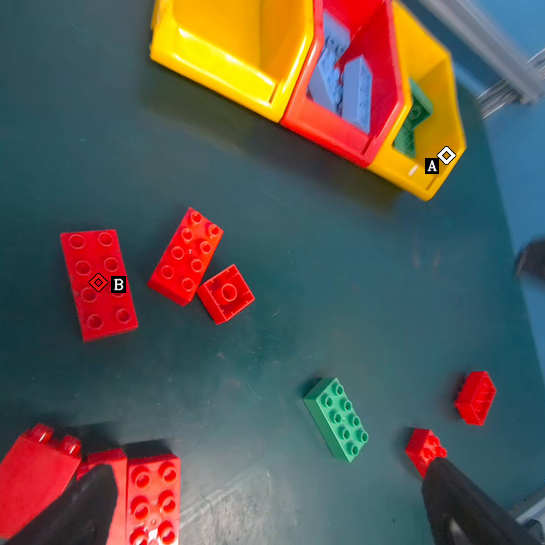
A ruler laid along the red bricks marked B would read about 65 millimeters.
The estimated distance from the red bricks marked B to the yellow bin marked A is 411 millimeters.
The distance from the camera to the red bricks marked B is 193 millimeters.
